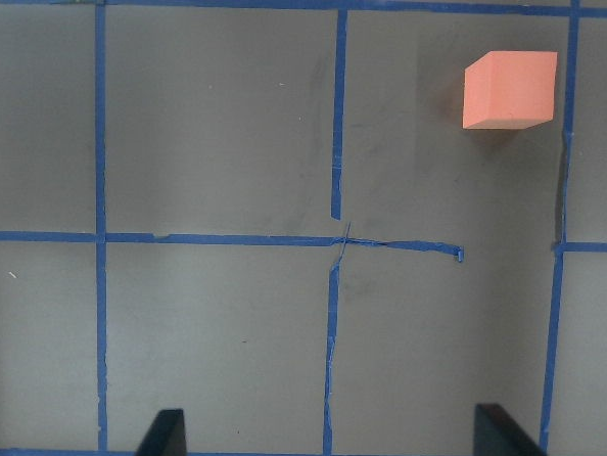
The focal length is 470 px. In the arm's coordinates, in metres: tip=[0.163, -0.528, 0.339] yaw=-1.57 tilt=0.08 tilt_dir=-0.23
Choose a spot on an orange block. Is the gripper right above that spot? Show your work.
Orange block: pixel (508, 84)
Where the gripper would land: (300, 292)
Error right in the picture ≈ 0.188 m
Error up in the picture ≈ 0.193 m
Picture right, in the arm's axes = (cos(yaw), sin(yaw)) = (cos(-1.57), sin(-1.57)) = (0.001, -1.000)
Picture up, in the arm's axes = (-sin(yaw), cos(yaw)) = (1.000, 0.001)
Move = error right × picture right + error up × picture up = 0.188 × (0.001, -1.000) + 0.193 × (1.000, 0.001) = (0.193, -0.188) m
New position = tip + move = (0.163, -0.528) + (0.193, -0.188) = (0.356, -0.716) m
Distance to move = √(0.193² + (-0.188)²) = 0.269 m
Lined up (within 0.02 m)? 0.269 ≥ 0.02, so no
